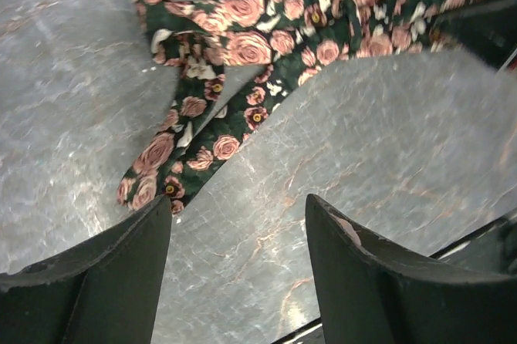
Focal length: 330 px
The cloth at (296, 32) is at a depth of 30 cm.
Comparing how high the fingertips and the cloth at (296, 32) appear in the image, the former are lower.
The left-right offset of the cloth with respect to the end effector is 5 cm right.
